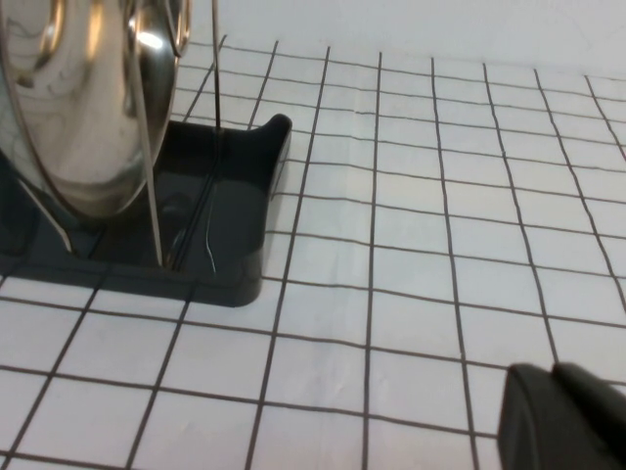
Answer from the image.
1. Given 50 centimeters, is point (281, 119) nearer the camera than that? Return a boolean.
true
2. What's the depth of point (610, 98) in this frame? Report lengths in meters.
0.542 meters
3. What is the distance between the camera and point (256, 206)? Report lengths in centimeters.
37.8 centimeters
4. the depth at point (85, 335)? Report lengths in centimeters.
29.2 centimeters
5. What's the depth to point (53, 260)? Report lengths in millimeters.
308 millimeters
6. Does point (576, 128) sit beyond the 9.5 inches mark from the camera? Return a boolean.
true
